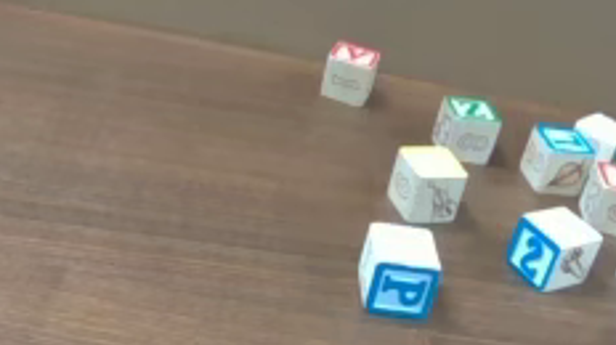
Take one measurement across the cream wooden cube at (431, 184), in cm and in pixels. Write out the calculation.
Real size: about 4.0 cm
Edges: (391, 184), (465, 184)
Size in the image = 465 - 391 = 74 px
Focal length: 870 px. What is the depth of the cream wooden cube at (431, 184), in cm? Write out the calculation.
Depth = focal length * real size / size in the image = 870 * 4.0 / 74 = 47.0 cm
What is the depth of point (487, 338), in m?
0.391
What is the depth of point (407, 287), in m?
0.387
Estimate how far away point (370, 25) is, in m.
0.624
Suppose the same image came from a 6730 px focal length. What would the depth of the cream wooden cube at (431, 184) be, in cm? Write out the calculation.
Depth = focal length * real size / size in the image = 6730 * 4.0 / 74 = 363.8 cm
